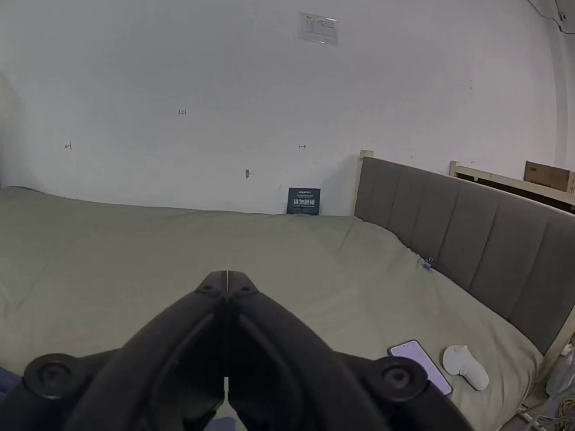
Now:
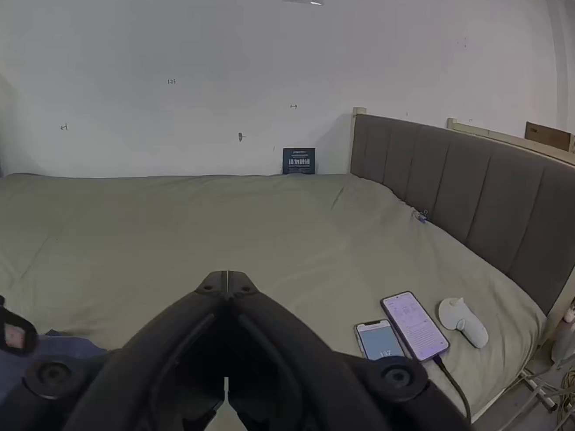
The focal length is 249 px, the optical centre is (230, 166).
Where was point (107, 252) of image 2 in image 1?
[110, 287]
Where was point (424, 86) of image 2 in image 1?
[430, 129]
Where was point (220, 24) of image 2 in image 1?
[236, 58]
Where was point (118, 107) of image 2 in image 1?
[125, 132]
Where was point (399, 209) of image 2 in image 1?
[404, 256]
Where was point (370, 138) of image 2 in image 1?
[377, 182]
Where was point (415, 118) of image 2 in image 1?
[419, 160]
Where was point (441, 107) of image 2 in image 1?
[445, 151]
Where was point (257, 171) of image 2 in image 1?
[261, 209]
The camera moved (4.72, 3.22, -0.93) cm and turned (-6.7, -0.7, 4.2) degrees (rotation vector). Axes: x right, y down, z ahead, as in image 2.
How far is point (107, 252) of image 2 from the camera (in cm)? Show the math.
In image 1: (110, 287)
Lens distortion: too large to triangulate
Estimated depth: about 54.9 cm
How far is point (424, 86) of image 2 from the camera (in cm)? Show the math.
In image 1: (430, 129)
Lens distortion: too large to triangulate
Estimated depth: about 119.4 cm
